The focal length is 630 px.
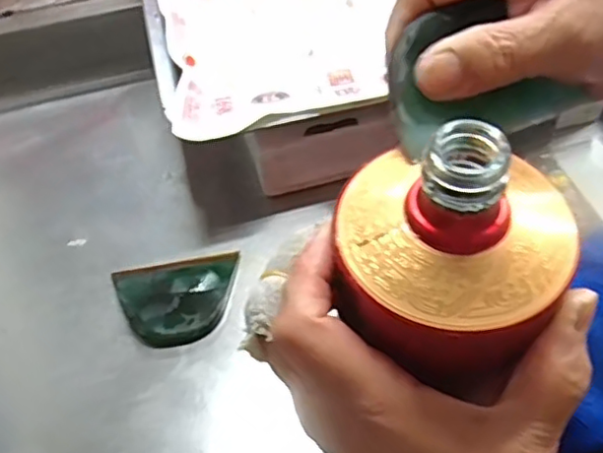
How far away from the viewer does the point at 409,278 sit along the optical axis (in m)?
0.202

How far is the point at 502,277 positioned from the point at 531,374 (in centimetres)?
3.6

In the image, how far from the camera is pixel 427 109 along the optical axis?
9.37 inches

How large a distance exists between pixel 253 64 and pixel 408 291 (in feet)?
1.007

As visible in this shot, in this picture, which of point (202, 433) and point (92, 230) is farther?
point (92, 230)

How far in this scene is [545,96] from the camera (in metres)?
0.254

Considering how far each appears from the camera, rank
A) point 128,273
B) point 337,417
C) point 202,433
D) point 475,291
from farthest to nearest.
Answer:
point 128,273
point 202,433
point 337,417
point 475,291

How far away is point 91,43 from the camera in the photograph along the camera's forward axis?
1.817ft

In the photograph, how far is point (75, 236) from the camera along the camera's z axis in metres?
0.453

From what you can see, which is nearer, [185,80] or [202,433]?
[202,433]

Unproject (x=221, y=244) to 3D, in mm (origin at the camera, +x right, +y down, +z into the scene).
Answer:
(-55, 12, 434)

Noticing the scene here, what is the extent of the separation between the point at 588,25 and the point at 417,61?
6.1 centimetres

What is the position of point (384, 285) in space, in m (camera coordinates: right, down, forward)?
(0.027, 0.019, 0.204)

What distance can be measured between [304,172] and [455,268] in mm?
250

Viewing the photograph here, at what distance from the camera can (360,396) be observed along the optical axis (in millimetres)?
209

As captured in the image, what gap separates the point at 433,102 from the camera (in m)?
0.240

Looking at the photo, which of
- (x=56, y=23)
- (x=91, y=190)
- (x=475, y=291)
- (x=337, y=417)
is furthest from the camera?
(x=56, y=23)

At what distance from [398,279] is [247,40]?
1.089ft

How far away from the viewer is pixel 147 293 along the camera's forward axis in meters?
0.408

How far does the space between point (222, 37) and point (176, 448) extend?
0.298 meters

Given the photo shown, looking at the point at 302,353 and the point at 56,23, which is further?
the point at 56,23

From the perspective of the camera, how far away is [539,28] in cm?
22.8

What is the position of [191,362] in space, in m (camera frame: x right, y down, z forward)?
(-0.066, 0.082, 0.382)
